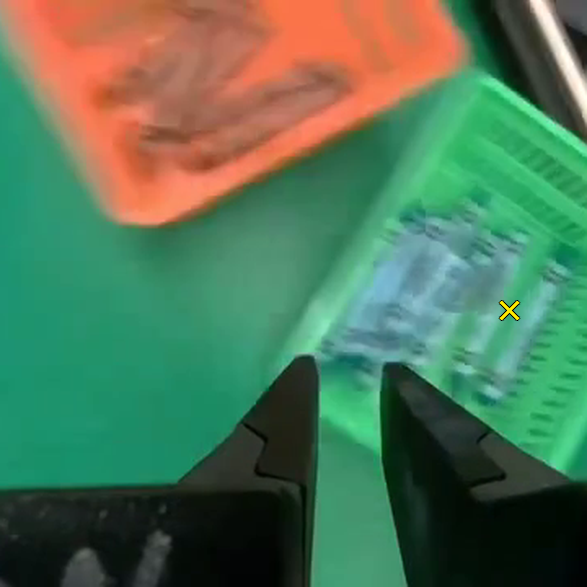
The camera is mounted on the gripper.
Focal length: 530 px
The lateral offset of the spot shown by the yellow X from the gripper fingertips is 9 cm right.
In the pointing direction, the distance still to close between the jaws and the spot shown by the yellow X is 14 cm.
